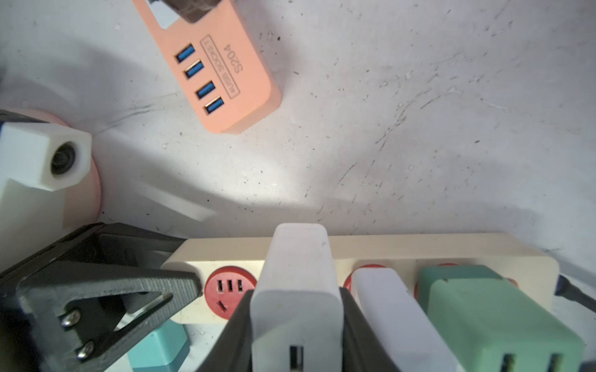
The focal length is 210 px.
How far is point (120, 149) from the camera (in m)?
0.169
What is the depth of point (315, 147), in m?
0.153
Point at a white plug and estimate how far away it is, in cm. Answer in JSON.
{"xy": [296, 306], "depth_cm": 6.9}
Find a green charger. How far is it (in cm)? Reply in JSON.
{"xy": [501, 334], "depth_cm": 8.4}
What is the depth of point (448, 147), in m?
0.145
